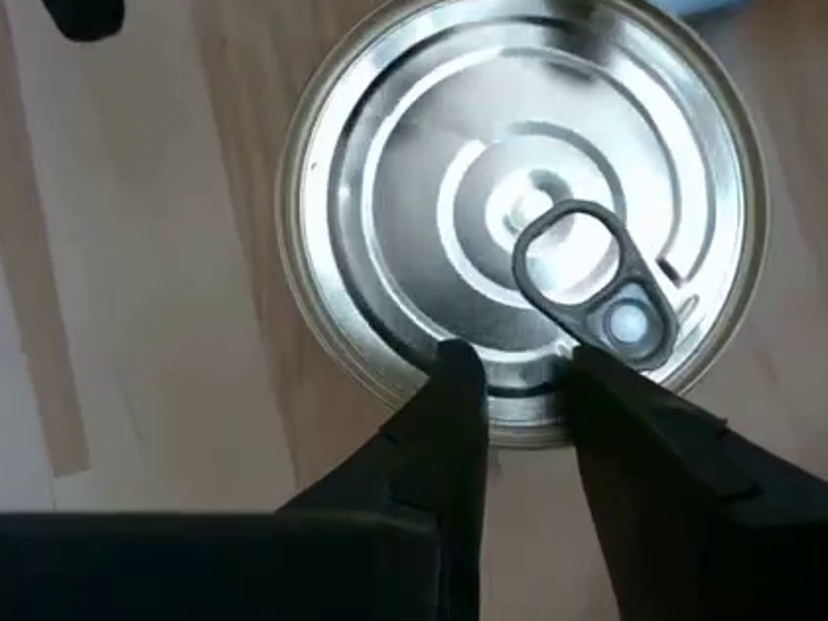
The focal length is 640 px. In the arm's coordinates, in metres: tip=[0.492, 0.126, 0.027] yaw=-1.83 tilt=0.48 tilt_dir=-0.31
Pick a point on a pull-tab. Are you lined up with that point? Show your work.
Pull-tab: at (592, 286)
Where the gripper would land: (533, 378)
Error right in the picture ≈ 0.011 m
Error up in the picture ≈ 0.016 m
Picture right, in the arm's axes = (cos(yaw), sin(yaw)) = (cos(-1.83), sin(-1.83)) = (-0.256, -0.967)
Picture up, in the arm's axes = (-sin(yaw), cos(yaw)) = (0.967, -0.256)
Move = error right × picture right + error up × picture up = 0.011 × (-0.256, -0.967) + 0.016 × (0.967, -0.256) = (0.013, -0.015) m
Target = tip + move = (0.492, 0.126) + (0.013, -0.015) = (0.505, 0.111) m
Distance to move = √(0.013² + (-0.015)²) = 0.01985 m
Lined up (within 0.02 m)? 0.01985 < 0.02, so yes
